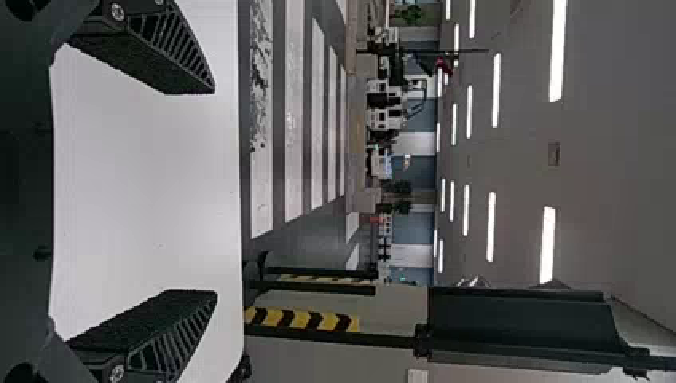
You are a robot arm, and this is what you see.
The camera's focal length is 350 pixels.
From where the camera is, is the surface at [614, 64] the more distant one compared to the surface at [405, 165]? no
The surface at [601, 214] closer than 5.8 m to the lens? yes
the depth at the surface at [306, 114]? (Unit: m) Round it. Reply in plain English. The distance from the camera to the surface at [306, 114] is 3.8 m.
